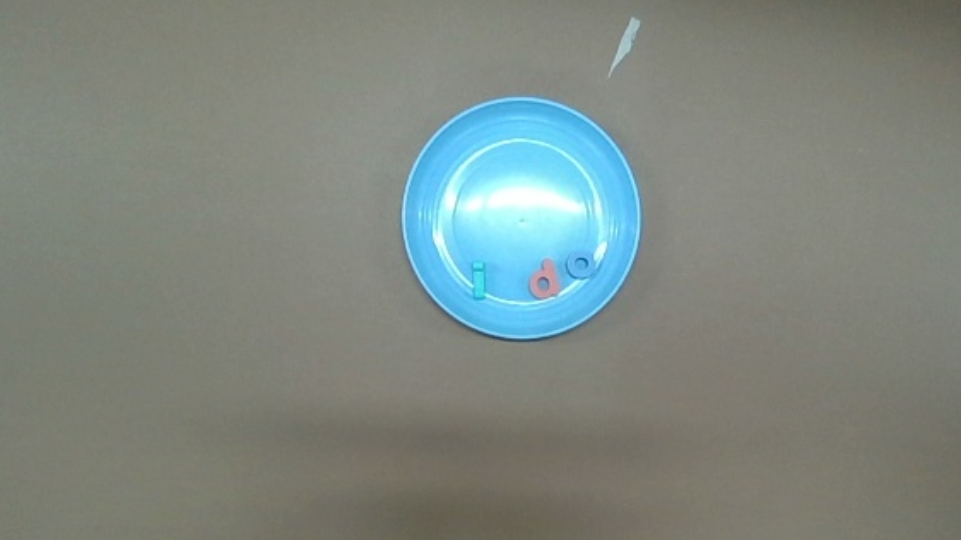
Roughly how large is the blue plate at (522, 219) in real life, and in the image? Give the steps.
Actual size ≈ 19.9 cm
Edges: (522, 98), (522, 339)
Size in pixels = 339 - 98 = 241 px
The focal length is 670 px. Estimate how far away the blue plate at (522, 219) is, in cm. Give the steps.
Distance = focal length * actual size / size in pixels = 670 * 19.9 / 241 = 55.3 cm
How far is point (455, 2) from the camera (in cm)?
55.0
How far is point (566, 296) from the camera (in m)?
0.571
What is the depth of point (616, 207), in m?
0.563
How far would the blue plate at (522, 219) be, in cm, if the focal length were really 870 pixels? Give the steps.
Distance = focal length * actual size / size in pixels = 870 * 19.9 / 241 = 71.8 cm
